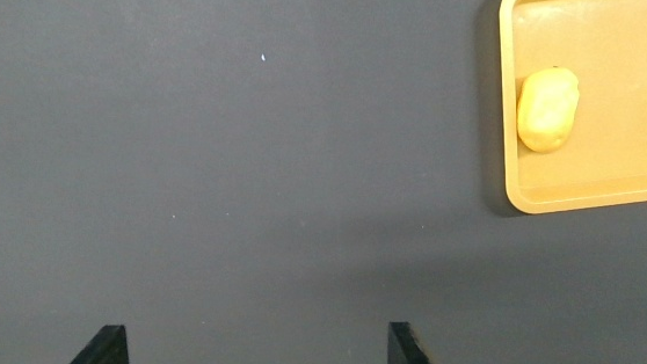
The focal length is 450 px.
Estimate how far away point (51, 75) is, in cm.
53.0
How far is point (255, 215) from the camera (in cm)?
55.9
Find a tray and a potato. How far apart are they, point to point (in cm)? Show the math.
Tray: pixel (609, 29), depth ≈ 51.1 cm
Potato: pixel (547, 109), depth ≈ 48.3 cm
Difference in the image plane ≈ 13.1 cm
Depth difference = 51.1 − 48.3 = 2.8 cm
Distance = √(difference in the image plane² + depth difference²) = √(13.1² + 2.8²) = 13.4 cm
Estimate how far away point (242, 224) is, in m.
0.56
